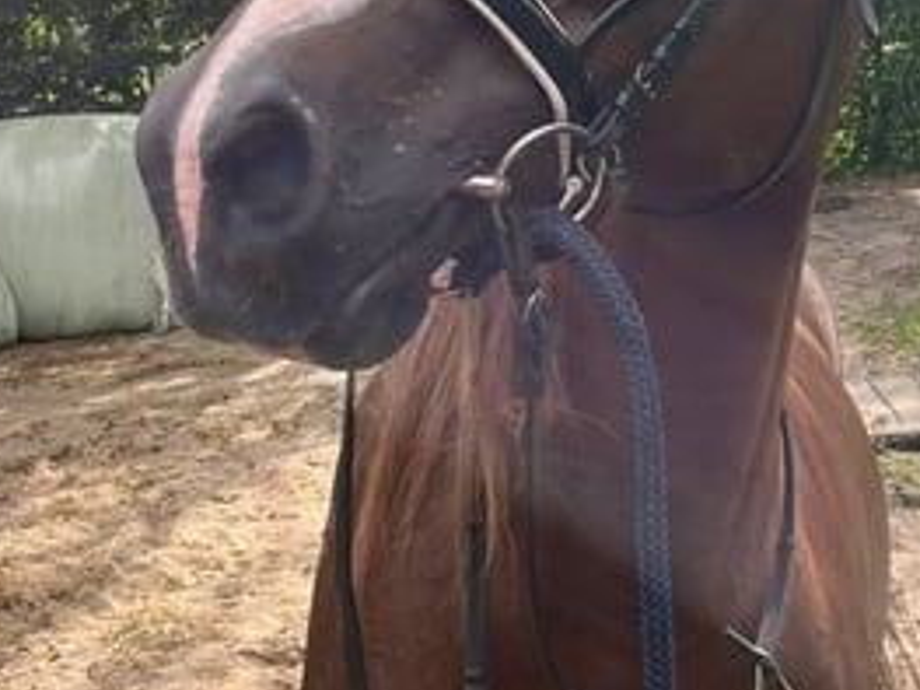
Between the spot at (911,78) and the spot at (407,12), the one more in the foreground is the spot at (407,12).
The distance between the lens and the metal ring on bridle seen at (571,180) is 36.1 in.
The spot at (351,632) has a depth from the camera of 44.8 in.
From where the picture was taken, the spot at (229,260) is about 33.2 in away.
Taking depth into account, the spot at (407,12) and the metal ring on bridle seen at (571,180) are 5.2 in apart.
